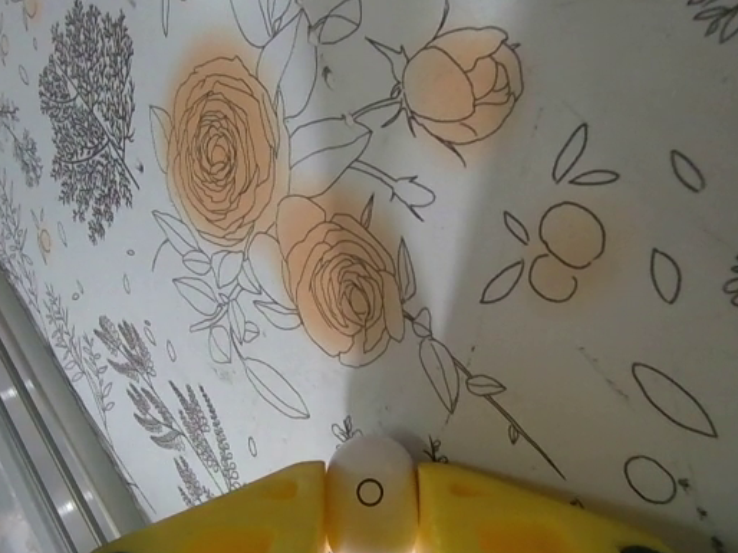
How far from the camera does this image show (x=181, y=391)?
0.141 metres

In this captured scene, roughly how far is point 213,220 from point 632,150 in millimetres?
85

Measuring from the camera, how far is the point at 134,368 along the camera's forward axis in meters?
0.155

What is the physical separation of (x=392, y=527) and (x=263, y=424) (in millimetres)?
43

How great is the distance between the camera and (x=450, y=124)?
80mm

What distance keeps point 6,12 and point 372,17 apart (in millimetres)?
152

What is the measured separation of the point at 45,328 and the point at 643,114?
19.8 cm

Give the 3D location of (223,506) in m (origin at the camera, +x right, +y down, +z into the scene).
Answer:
(-0.020, 0.031, 0.075)

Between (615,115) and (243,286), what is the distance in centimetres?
7.8

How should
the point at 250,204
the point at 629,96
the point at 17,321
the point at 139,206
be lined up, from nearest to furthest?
1. the point at 629,96
2. the point at 250,204
3. the point at 139,206
4. the point at 17,321

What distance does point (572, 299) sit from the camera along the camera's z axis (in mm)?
73

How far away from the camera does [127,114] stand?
0.137 metres

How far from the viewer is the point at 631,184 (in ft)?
0.216

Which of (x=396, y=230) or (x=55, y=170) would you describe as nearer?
(x=396, y=230)

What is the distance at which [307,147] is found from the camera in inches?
3.90

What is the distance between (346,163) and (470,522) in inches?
2.27

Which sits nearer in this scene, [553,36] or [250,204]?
[553,36]

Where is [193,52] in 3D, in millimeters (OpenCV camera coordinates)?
(-37, -47, 116)

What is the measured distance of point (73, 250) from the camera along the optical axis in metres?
0.169

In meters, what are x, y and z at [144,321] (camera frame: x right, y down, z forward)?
(-0.059, 0.012, 0.147)

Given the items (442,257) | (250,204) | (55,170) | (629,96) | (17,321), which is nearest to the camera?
(629,96)

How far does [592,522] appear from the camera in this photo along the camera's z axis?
0.222 ft

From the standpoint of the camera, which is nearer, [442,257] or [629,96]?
[629,96]
